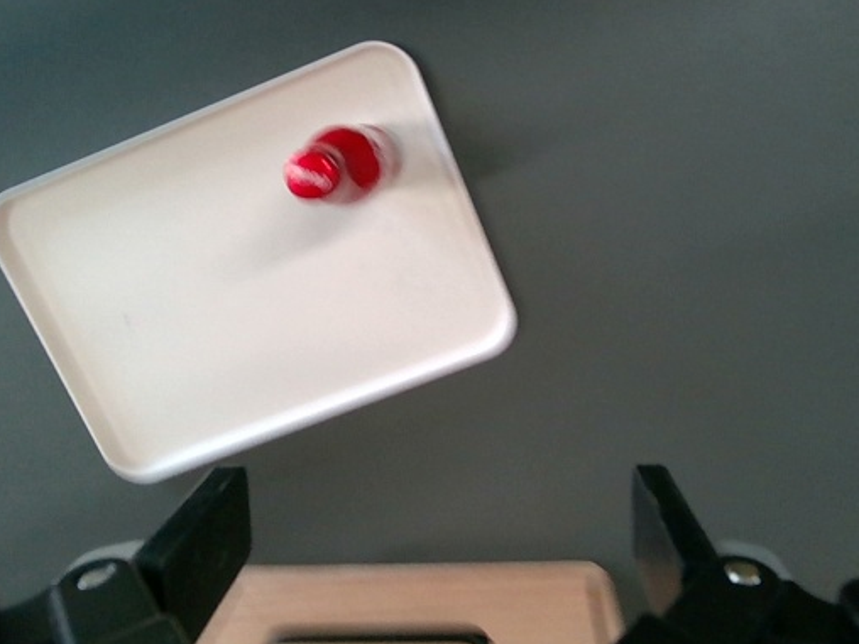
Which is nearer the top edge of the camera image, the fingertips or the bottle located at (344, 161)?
the bottle located at (344, 161)
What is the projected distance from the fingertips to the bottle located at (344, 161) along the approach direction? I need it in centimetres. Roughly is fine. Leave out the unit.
28
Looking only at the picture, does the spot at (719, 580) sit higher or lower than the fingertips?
lower
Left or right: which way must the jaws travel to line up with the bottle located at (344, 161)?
left
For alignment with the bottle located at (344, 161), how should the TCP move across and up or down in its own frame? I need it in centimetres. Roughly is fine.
8 to the left, 8 up
